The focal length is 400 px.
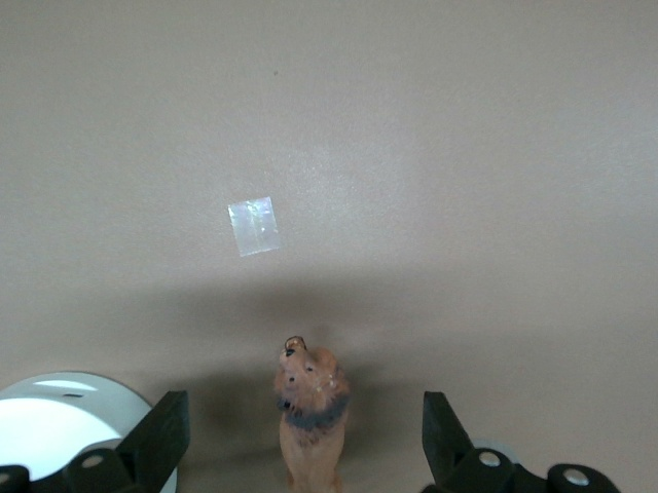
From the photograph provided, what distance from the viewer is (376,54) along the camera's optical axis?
0.738 feet

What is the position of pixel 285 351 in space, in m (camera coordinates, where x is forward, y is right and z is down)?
(0.166, -0.020, 0.042)

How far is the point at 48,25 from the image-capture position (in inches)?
8.19

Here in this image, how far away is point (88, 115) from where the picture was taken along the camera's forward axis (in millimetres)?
211

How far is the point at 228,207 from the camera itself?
0.717 ft

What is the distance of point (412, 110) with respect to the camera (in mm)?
228

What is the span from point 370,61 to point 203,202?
4.85 inches

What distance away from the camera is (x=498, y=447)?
0.24 meters

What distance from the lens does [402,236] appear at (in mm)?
229

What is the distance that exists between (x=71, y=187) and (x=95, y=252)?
0.04 meters

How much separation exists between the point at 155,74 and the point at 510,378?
26.6 cm

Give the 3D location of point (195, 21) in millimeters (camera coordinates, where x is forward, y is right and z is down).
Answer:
(215, -74, -125)

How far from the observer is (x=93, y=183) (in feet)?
0.69

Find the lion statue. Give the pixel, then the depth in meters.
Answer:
(308,421), 0.159 meters

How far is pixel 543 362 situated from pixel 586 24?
8.06 inches
